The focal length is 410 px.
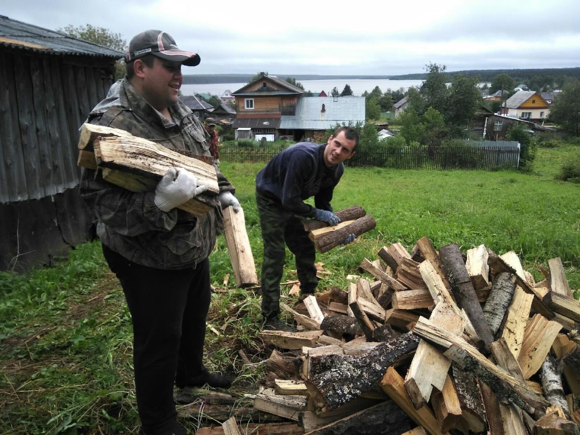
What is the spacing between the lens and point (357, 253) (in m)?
5.74

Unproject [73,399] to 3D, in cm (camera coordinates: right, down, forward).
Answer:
(-142, 119, 268)

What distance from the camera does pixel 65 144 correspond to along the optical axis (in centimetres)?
602

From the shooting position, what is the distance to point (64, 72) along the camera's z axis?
5895mm

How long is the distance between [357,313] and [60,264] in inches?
171

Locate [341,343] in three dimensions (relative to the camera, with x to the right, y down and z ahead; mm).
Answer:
(355, 872, 2822)

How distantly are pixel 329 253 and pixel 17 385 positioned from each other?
13.1 ft

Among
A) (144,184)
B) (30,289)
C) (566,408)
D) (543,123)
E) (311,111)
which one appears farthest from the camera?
(543,123)

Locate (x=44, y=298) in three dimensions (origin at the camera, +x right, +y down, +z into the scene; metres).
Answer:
(-2.60, 0.86, 4.33)

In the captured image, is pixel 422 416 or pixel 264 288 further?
pixel 264 288

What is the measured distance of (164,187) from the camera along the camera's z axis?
1760 mm

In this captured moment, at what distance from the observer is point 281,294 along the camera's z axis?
4574 mm

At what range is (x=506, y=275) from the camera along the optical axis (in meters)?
2.93

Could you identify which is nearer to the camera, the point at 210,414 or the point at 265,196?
the point at 210,414

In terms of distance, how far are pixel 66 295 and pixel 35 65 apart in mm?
3078

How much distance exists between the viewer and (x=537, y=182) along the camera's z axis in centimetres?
1587

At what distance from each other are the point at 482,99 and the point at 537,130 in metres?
12.7

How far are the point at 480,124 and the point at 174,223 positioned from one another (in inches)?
1784

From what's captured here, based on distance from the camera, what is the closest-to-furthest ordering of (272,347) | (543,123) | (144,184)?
(144,184) < (272,347) < (543,123)

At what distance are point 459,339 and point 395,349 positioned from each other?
0.35 meters

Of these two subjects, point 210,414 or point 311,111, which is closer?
point 210,414

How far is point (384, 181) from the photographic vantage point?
632 inches

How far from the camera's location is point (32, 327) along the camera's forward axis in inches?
151
